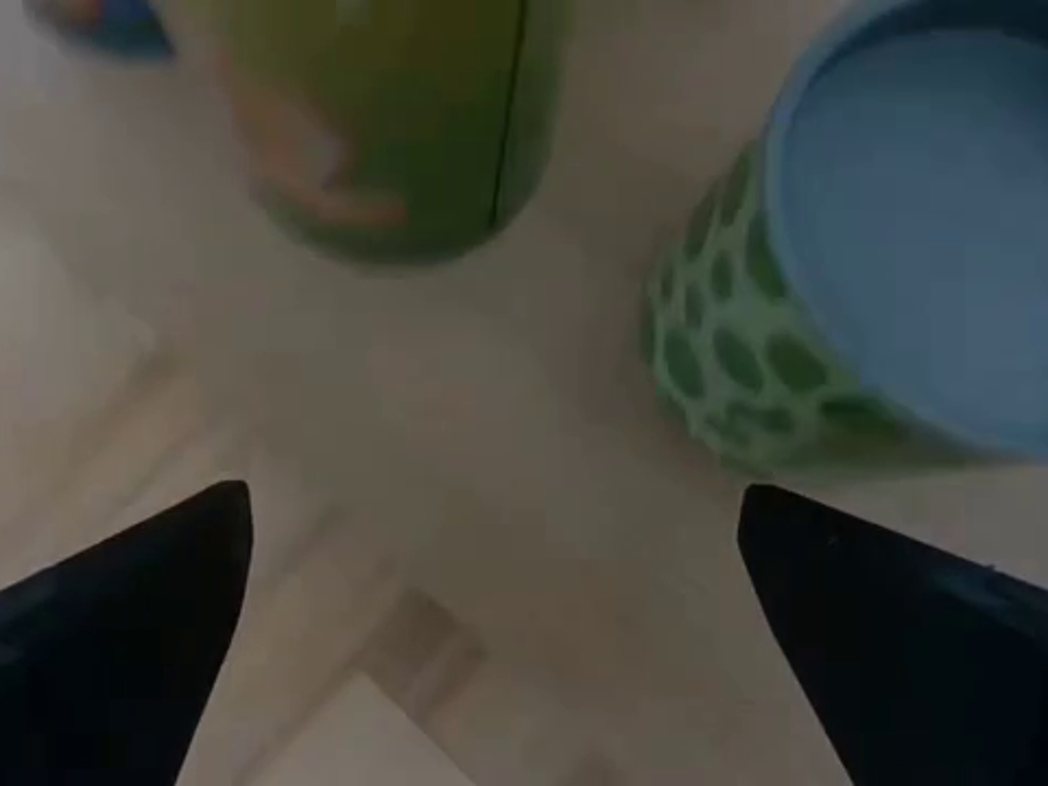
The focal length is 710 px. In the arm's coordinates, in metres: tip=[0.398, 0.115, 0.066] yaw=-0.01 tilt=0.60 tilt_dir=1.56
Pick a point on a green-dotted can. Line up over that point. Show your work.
Green-dotted can: at (966, 219)
Where the gripper would land: (499, 535)
Offset right in the image ≈ 0.058 m
Offset up in the image ≈ 0.038 m
Image right, in the arm's axes = (cos(yaw), sin(yaw)) = (cos(-0.01), sin(-0.01)) = (1.000, -0.010)
Image up, in the arm's axes = (-sin(yaw), cos(yaw)) = (0.010, 1.000)
Move = offset right * image right + offset up * image up = 0.058 * (1.000, -0.010) + 0.038 * (0.010, 1.000) = (0.058, 0.037) m
Target = tip + move = (0.398, 0.115) + (0.058, 0.037) = (0.456, 0.152) m
Length of the move = sqrt(0.058^2 + 0.037^2) = 0.069 m
Lined up before moving (within 0.02 m)? 0.069 >= 0.02, so no
